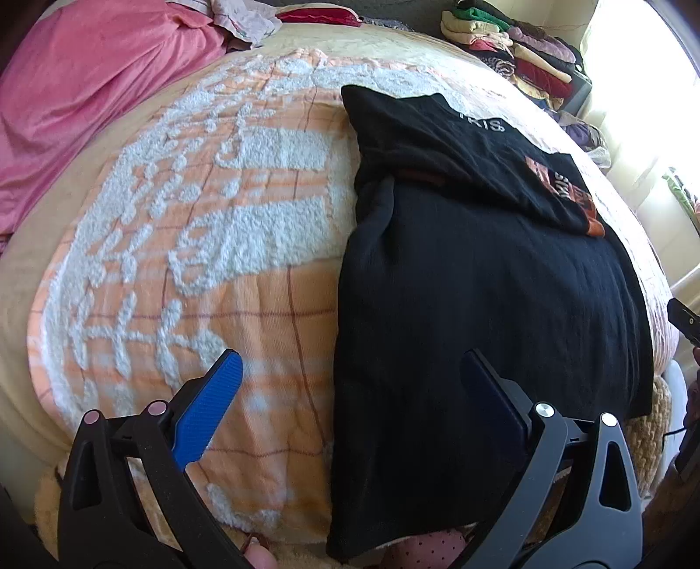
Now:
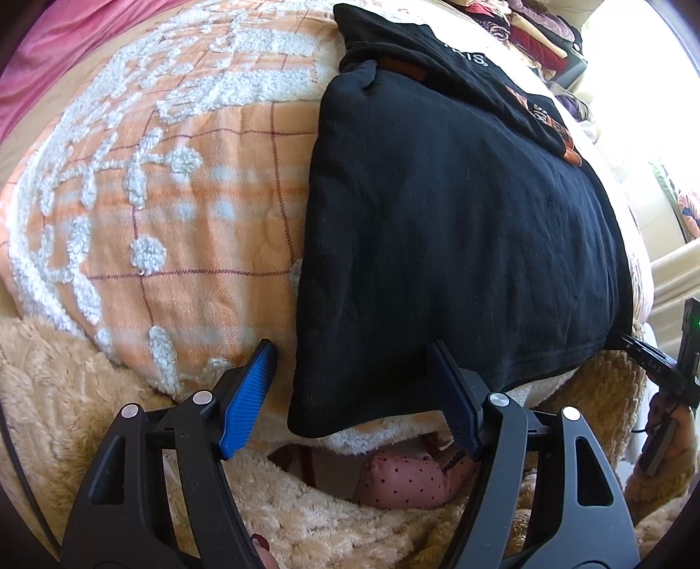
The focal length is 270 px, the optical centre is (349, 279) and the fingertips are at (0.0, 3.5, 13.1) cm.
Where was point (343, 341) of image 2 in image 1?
[367, 503]
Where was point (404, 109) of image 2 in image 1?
[425, 268]
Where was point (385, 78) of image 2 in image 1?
[403, 208]
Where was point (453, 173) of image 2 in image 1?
[475, 329]
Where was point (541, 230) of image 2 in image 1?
[560, 354]
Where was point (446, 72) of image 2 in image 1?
[467, 178]
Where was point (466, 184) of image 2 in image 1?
[488, 336]
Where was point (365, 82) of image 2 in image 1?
[384, 225]
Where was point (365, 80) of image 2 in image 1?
[383, 225]
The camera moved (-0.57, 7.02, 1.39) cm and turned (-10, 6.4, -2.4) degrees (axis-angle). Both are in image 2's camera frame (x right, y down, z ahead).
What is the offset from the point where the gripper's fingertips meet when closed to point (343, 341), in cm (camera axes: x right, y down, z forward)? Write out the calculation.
Match in image 1: (367, 503)
Lens distortion: too large to triangulate
Depth ≈ 10.7 cm
Right of the camera = (x - centre x) × depth / focal length = (343 - 349) × 10.7 / 270 = -0.2 cm
Down from the camera = (y - centre y) × depth / focal length = (341 - 279) × 10.7 / 270 = 2.5 cm
Offset = (right, down, depth) - fingertips = (-0.2, 2.5, 10.7) - (0.0, 3.5, 13.1) = (-0.2, -1.0, -2.4) cm
Is that point where the fingertips would close? maybe
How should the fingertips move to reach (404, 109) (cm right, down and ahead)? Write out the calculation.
Match in image 1: (425, 268)
Lens distortion: too large to triangulate
Depth ≈ 13.8 cm
Right of the camera ≈ 3.3 cm
Down from the camera ≈ -10.3 cm
Offset = (right, down, depth) - fingertips = (3.3, -10.3, 13.8) - (0.0, 3.5, 13.1) = (3.3, -13.8, 0.7) cm
Is that point where the fingertips would close? no
